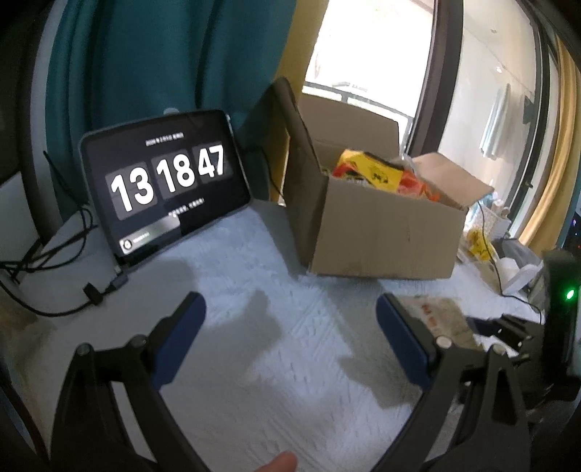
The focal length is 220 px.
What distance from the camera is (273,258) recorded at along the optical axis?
0.991 feet

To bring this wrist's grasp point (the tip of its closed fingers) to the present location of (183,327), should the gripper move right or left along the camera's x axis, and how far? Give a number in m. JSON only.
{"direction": "left", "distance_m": 0.046}

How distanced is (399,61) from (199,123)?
7.705 ft

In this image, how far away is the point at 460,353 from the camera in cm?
5.5

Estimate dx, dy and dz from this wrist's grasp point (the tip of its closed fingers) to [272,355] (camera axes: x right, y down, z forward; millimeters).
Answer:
(-15, 79, 57)

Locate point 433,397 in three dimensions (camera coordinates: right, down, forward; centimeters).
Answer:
(4.2, 4.8, 4.2)

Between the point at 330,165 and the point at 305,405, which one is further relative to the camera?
the point at 330,165

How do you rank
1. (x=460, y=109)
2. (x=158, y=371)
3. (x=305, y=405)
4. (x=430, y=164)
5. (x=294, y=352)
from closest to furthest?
(x=158, y=371)
(x=305, y=405)
(x=294, y=352)
(x=430, y=164)
(x=460, y=109)

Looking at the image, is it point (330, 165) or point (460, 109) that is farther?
point (460, 109)

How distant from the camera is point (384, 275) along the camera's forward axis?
0.27 metres

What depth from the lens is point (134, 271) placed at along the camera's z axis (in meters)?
0.22

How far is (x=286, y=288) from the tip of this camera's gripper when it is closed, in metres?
0.14

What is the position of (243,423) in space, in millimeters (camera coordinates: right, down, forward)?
(-36, 150, 126)

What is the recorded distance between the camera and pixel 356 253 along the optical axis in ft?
0.83

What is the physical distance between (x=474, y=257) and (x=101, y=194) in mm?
697

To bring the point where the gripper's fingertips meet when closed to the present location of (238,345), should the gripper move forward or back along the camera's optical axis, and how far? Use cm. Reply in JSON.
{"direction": "forward", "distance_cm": 5.8}

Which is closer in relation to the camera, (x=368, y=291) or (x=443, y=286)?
(x=368, y=291)

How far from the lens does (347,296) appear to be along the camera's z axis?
0.27 metres

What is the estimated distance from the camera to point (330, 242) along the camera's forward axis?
243 millimetres

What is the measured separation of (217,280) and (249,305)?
0.166 ft

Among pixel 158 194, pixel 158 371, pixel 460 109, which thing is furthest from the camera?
pixel 460 109

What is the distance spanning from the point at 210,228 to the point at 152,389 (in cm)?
29.5

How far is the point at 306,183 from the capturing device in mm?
295

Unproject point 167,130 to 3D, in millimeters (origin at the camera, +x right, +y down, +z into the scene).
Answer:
(-170, -146, 254)

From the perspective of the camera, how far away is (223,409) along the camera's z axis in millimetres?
134

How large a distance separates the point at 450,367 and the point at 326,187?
0.20m

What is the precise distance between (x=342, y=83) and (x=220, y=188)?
191.9 centimetres
